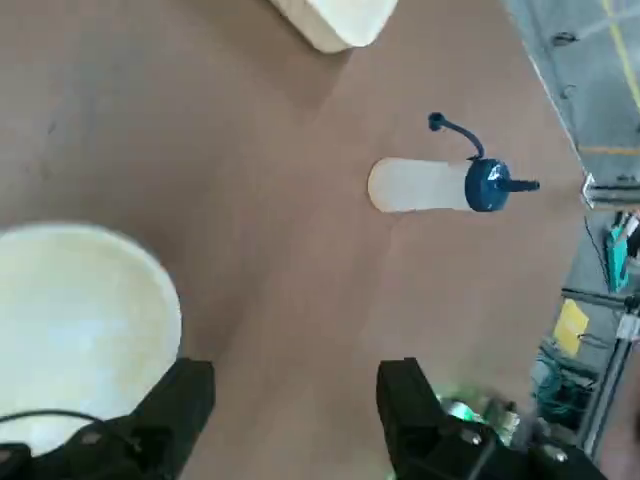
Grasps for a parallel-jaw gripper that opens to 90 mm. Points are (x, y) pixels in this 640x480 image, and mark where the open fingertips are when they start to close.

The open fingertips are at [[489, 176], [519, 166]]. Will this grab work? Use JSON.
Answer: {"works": true}

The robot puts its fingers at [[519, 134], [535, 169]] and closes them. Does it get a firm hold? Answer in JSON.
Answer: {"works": false, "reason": "misses"}

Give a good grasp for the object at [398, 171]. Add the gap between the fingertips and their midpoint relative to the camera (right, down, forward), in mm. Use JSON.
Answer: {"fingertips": [[503, 158], [503, 212]], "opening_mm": 50, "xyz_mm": [170, -55, 362]}

